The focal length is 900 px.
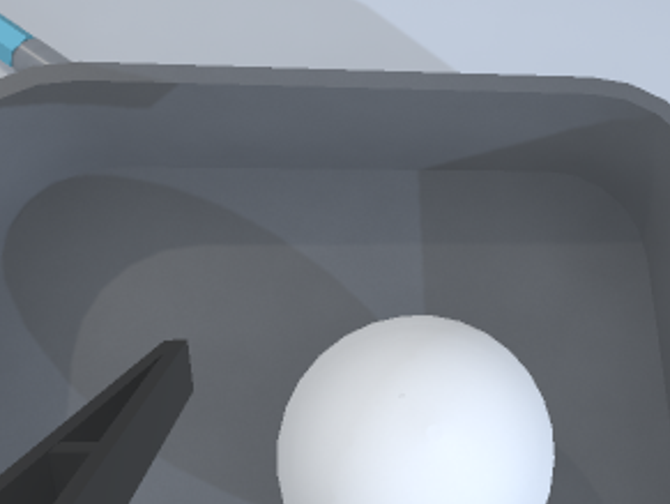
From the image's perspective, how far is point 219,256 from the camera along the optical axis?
0.755ft

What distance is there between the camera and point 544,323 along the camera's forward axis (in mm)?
226

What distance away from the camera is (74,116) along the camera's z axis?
0.690ft

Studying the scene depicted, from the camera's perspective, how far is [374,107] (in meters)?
0.206

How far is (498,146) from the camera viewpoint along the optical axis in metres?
0.225

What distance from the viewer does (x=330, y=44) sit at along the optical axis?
255 millimetres

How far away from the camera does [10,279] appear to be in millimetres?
227

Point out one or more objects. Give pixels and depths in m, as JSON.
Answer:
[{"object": "tray", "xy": [261, 279], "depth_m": 0.228}, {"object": "ball", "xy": [415, 459], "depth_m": 0.159}]
